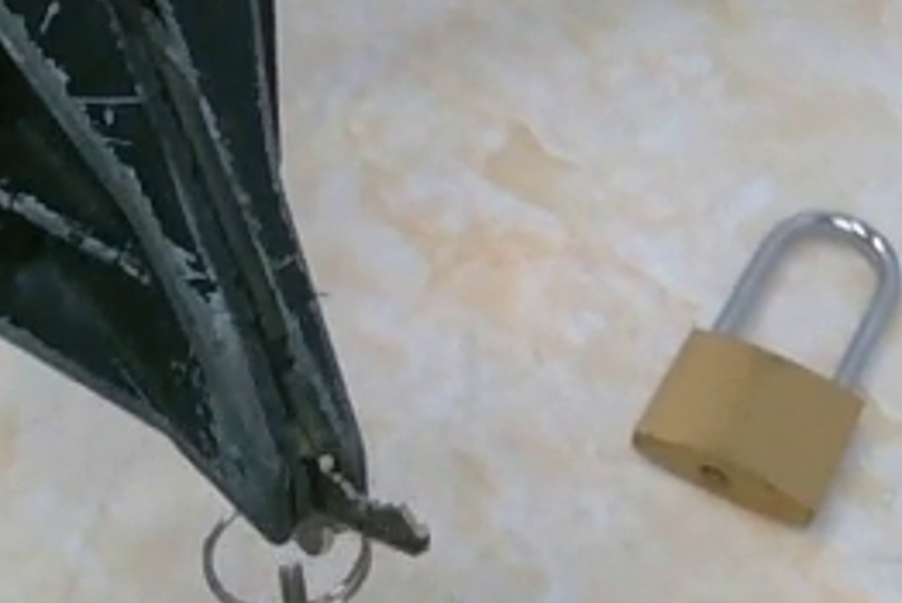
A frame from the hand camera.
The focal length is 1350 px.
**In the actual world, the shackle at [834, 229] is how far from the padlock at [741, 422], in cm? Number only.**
10

